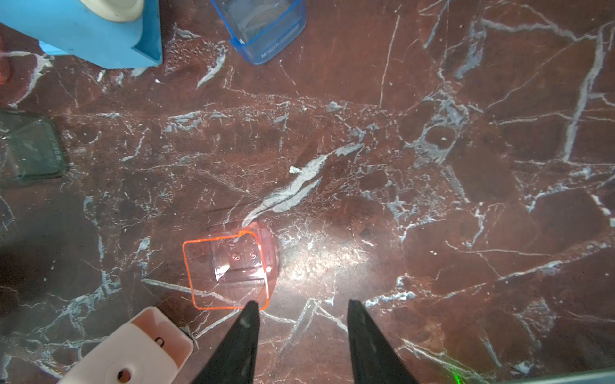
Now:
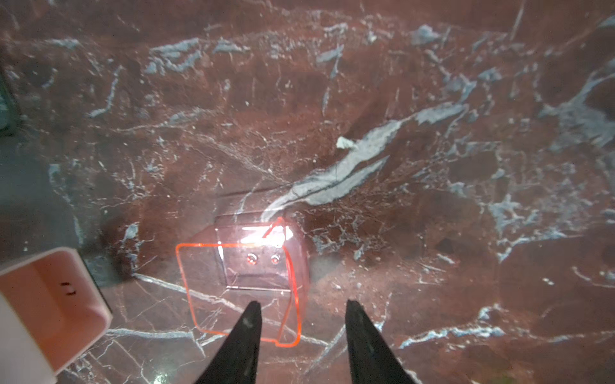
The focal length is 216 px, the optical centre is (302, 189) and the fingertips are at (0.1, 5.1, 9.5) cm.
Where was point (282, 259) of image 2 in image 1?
[258, 254]
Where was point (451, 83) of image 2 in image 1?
[352, 132]
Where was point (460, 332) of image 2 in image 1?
[387, 299]
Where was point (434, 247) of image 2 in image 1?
[359, 235]
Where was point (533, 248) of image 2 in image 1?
[419, 230]
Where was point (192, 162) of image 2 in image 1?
[193, 188]
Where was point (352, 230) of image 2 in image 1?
[304, 228]
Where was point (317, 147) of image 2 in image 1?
[277, 173]
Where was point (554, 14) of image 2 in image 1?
[399, 95]
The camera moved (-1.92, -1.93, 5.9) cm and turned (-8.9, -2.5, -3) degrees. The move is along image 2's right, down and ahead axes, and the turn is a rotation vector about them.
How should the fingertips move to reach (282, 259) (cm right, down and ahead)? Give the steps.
Match in image 1: (258, 254)
Lens distortion: small
Corrected for the turn = (258, 254) rotated by (8.9, 2.5, 3) degrees = (267, 216)
Parallax in y = 216 − 259 = -43 px
Pixels from centre = 216 − 189 = 27 px
Depth = (focal length × move down − pixels from centre × move ahead) ÷ parallax = (216 × (-1.93) − 27 × 5.9) ÷ (-43) = (-416.88 − 159.3) ÷ (-43) = -576.18 ÷ (-43) = 13.4 cm
Right of the camera ≈ -1.2 cm
Down from the camera ≈ 4.1 cm
From the fingertips = (right, down, depth) − fingertips = (-1.2, 4.1, 13.4) − (0.1, 5.1, 9.5) = (-1.3, -1.0, 3.9) cm
Would the fingertips close on that exact spot? no
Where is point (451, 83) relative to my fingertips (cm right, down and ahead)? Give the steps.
Match in image 1: (352, 132)
Lens distortion: small
Corrected for the turn = (352, 132) rotated by (8.9, 2.5, 3) degrees = (369, 97)
Parallax in x = 369 − 451 = -82 px
Pixels from centre = 369 − 302 = 67 px
Depth = (focal length × move right − pixels from centre × move ahead) ÷ parallax = (216 × (-1.92) − 67 × 5.9) ÷ (-82) = (-414.72 − 395.3) ÷ (-82) = -810.02 ÷ (-82) = 9.9 cm
Right of the camera ≈ 6.8 cm
Down from the camera ≈ -4.5 cm
From the fingertips = (right, down, depth) − fingertips = (6.8, -4.5, 9.9) − (0.1, 5.1, 9.5) = (6.7, -9.6, 0.4) cm
Would the fingertips close on that exact spot? no
